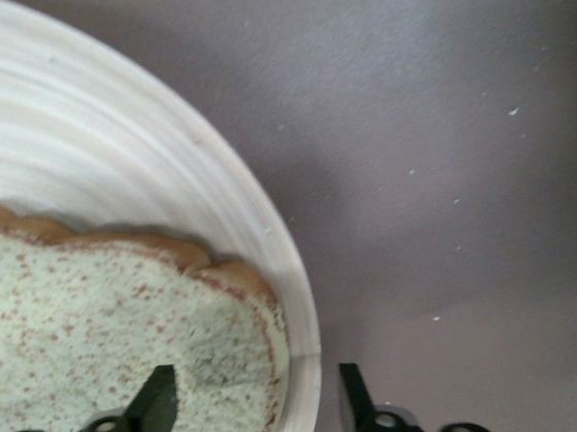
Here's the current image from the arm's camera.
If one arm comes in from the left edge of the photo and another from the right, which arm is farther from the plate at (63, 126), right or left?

Right

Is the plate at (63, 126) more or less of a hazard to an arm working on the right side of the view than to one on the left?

Less

